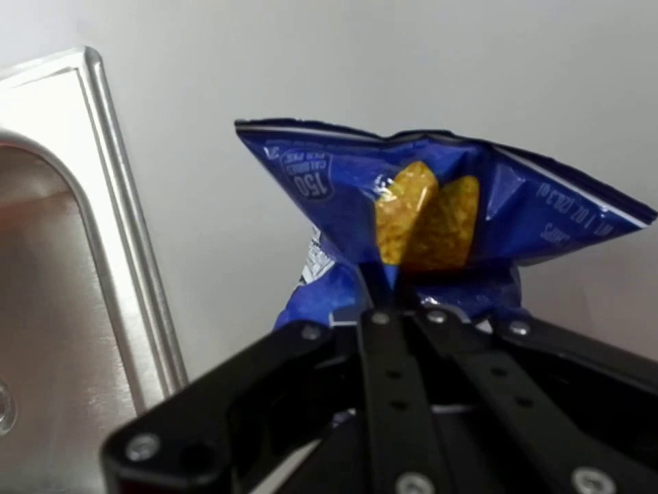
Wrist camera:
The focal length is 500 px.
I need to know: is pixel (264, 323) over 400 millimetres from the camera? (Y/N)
N

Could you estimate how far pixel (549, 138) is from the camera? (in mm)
roughly 244 millimetres

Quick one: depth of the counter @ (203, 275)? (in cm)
roughly 26.4 centimetres

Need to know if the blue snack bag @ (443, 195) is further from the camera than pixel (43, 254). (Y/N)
N

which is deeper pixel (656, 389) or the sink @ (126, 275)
the sink @ (126, 275)

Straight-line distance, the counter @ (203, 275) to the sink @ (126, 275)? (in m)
roughly 0.043 metres

